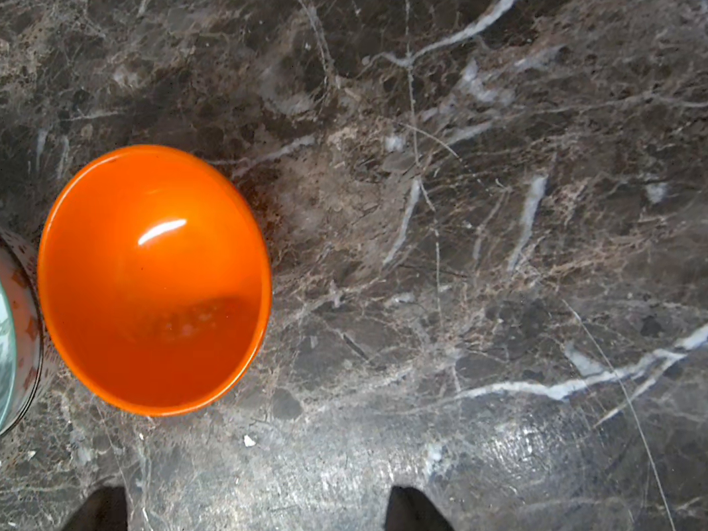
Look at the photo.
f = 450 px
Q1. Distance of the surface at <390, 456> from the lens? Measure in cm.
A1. 24.8 centimetres

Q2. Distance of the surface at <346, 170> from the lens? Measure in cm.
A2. 23.2 centimetres

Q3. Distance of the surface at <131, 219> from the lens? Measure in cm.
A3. 20.7 centimetres

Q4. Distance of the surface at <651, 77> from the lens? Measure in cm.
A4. 22.6 centimetres

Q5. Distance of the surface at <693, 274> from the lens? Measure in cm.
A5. 23.5 centimetres

